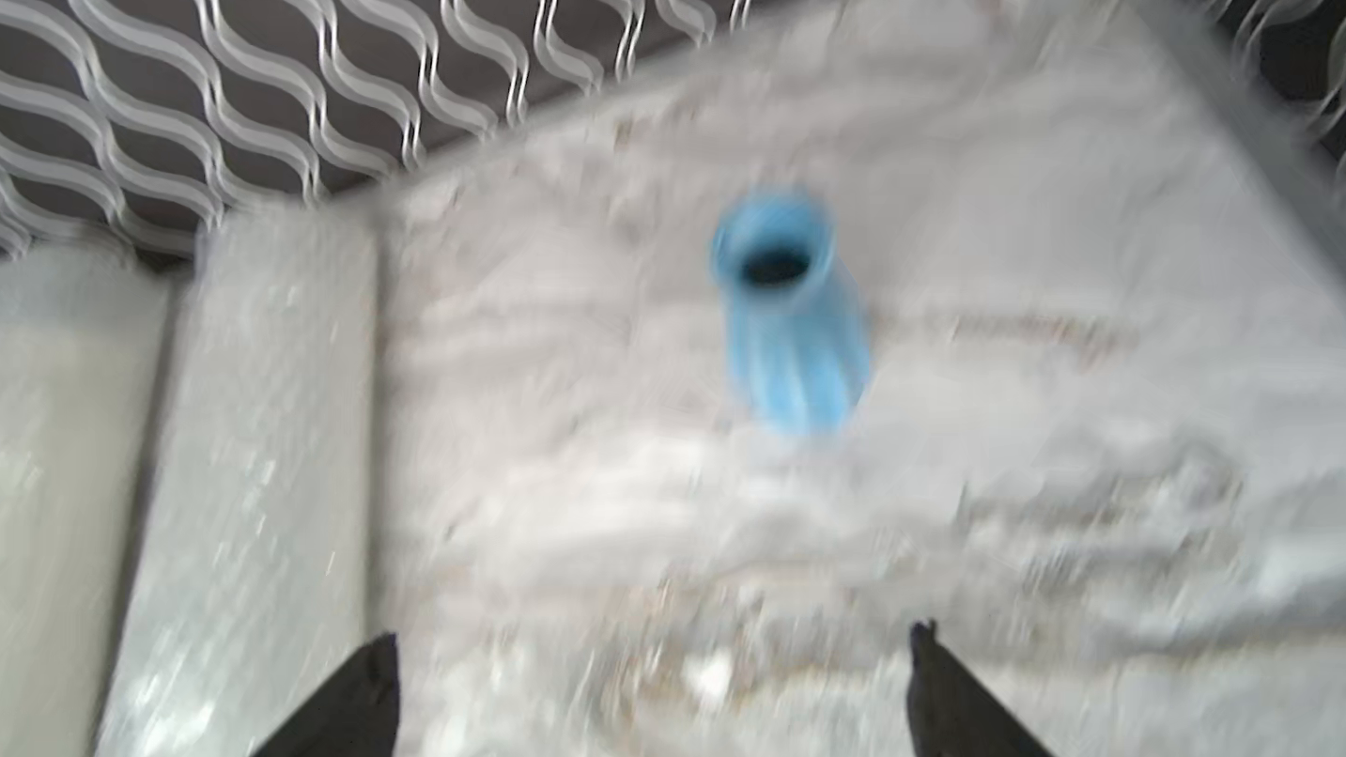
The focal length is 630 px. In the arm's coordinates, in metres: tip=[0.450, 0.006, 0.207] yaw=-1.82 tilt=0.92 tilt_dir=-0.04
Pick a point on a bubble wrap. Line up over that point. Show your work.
Bubble wrap: at (246, 598)
Going straight down, the gripper lands at: (785, 656)
Offset right in the image ≈ -0.214 m
Offset up in the image ≈ 0.019 m
Image right, in the arm's axes = (cos(yaw), sin(yaw)) = (cos(-1.82), sin(-1.82)) = (-0.247, -0.969)
Image up, in the arm's axes = (-sin(yaw), cos(yaw)) = (0.969, -0.247)
Move = offset right × image right + offset up × image up = -0.214 × (-0.247, -0.969) + 0.019 × (0.969, -0.247) = (0.071, 0.203) m
New position = tip + move = (0.450, 0.006) + (0.071, 0.203) = (0.521, 0.209) m
Length of the move = √(0.071² + 0.203²) = 0.215 m
Already lined up (within 0.02 m)? 0.215 ≥ 0.02, so no
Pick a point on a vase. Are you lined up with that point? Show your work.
Vase: at (797, 335)
Going straight down, the gripper lands at: (785, 656)
Offset right in the image ≈ 0.019 m
Offset up in the image ≈ 0.095 m
Image right, in the arm's axes = (cos(yaw), sin(yaw)) = (cos(-1.82), sin(-1.82)) = (-0.247, -0.969)
Image up, in the arm's axes = (-sin(yaw), cos(yaw)) = (0.969, -0.247)
Move = offset right × image right + offset up × image up = 0.019 × (-0.247, -0.969) + 0.095 × (0.969, -0.247) = (0.087, -0.042) m
New position = tip + move = (0.450, 0.006) + (0.087, -0.042) = (0.537, -0.036) m
Length of the move = √(0.087² + (-0.042)²) = 0.097 m
Lined up (within 0.02 m)? 0.097 ≥ 0.02, so no
